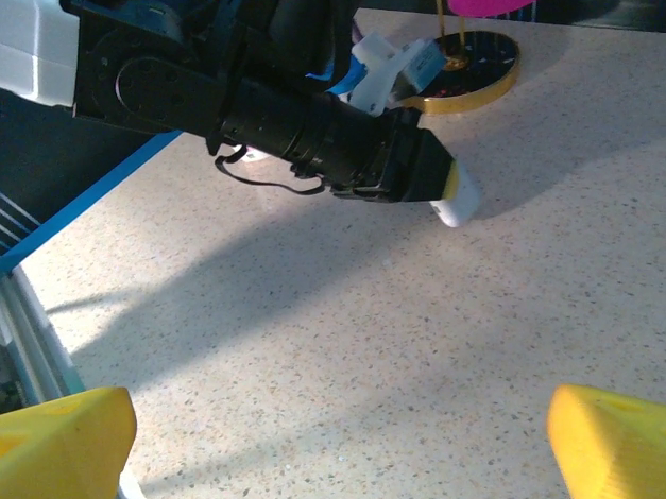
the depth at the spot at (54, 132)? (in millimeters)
627mm
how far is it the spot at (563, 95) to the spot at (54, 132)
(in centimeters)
70.0cm
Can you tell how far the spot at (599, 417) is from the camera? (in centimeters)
7.6cm
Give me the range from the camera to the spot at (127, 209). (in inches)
23.3in
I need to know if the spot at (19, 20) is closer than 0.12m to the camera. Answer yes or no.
no
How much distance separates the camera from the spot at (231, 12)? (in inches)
9.2in
